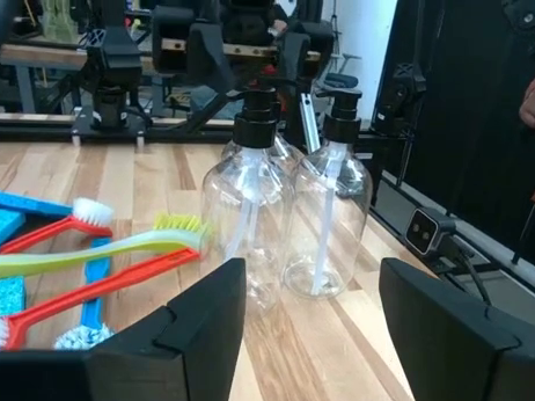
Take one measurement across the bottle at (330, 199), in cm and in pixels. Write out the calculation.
Physical size ≈ 19.1 cm
Endpoints: (321, 297), (341, 89)
Size in pixels = sqrt((341 - 321)^2 + (297 - 89)^2) = 209 px
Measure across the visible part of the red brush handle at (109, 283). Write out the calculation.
Physical size ≈ 14.6 cm
Endpoints: (9, 334), (177, 250)
Size in pixels = sqrt((177 - 9)^2 + (334 - 250)^2) = 188 px
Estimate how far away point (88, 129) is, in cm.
68.4
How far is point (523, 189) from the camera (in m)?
2.127
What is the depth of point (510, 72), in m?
2.124
